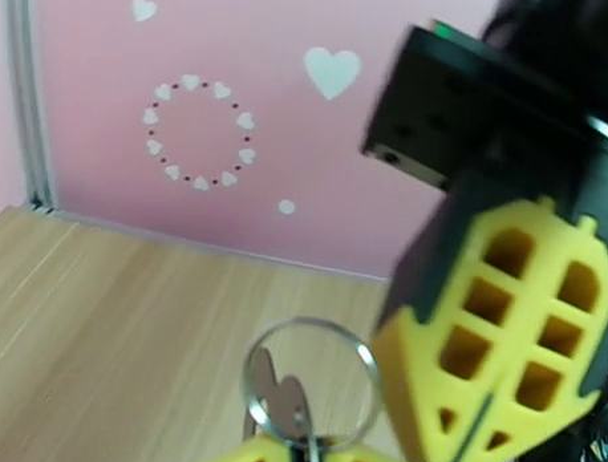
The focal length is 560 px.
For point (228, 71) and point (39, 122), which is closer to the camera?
point (228, 71)

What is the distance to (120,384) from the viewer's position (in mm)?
542

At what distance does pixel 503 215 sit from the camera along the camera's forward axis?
115 millimetres

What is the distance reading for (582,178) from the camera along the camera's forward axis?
0.386 feet

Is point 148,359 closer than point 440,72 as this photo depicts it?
No

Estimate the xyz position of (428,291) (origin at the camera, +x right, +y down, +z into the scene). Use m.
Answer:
(0.026, 0.013, 0.114)

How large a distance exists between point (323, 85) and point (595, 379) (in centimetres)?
61.6

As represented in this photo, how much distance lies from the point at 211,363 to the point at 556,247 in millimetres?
511

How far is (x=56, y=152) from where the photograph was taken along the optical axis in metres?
0.843

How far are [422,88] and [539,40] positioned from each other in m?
0.031

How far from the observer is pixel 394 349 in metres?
0.117

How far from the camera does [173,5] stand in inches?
26.72

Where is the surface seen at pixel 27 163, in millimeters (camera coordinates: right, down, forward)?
(-461, -103, 841)

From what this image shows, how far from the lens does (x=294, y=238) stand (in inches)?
31.75

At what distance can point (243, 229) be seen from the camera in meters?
0.820

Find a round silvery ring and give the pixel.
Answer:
(315, 327)

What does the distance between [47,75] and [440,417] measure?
2.748 feet

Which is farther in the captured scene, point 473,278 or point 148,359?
point 148,359
